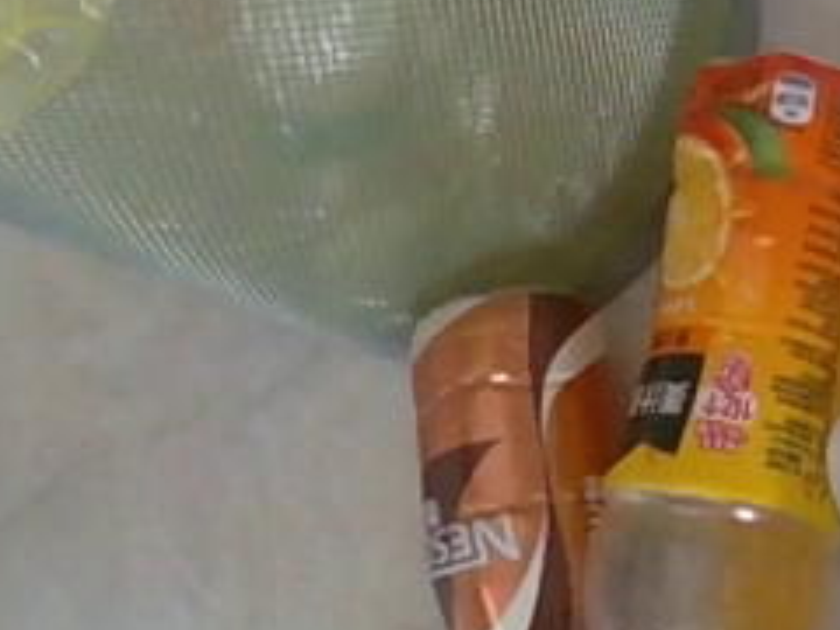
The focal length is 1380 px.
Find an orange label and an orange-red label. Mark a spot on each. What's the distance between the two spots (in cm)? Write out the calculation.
Orange label: at (792, 141), depth ≈ 36.3 cm
Orange-red label: at (512, 379), depth ≈ 38.1 cm
Gap across the image ≈ 10.0 cm
Depth gap = 38.1 - 36.3 = 1.8 cm
Total distance = √(gap across the image² + depth gap²) = √(10.0² + 1.8²) = 10.2 cm
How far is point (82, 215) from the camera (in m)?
0.348
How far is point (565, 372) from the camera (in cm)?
38.7
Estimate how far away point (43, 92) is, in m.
0.283
